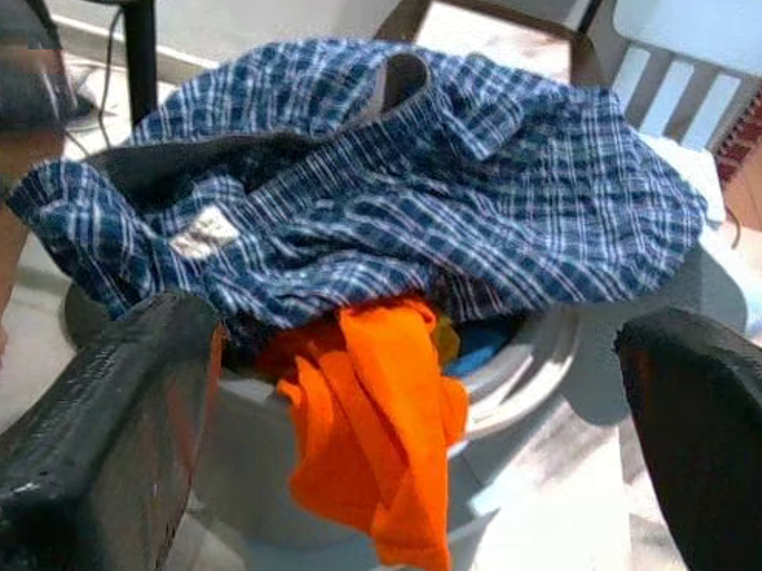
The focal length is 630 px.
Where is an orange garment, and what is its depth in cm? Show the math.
Pixel: (374, 415)
Edges: (347, 307), (398, 565)
Apparent span = √((398 - 347)² + (565 - 307)²) = 263 px
Real span ≈ 14.0 cm
Depth = focal length × real span / apparent span = 630 × 14.0 / 263 = 33.5 cm
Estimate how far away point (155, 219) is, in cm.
39.5
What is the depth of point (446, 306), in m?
0.410
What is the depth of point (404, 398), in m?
0.333
